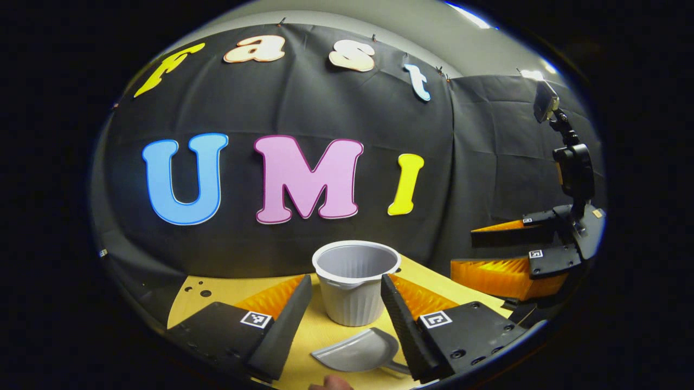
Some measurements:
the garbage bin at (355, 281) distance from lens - 30.0 centimeters.
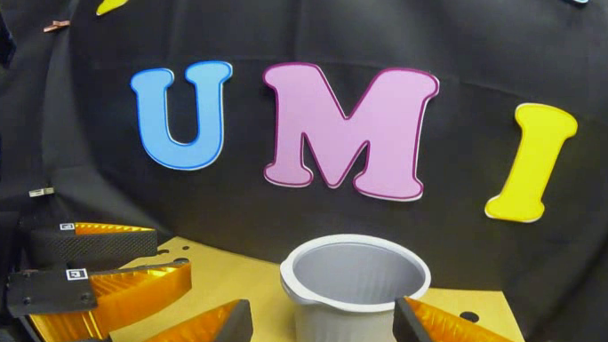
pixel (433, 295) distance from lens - 61.2 centimeters.
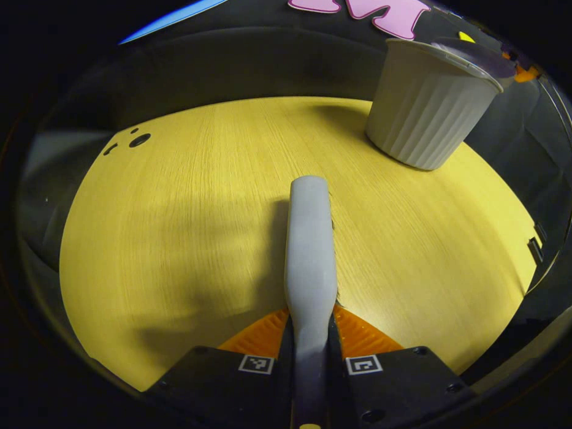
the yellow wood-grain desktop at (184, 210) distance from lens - 20.8 centimeters.
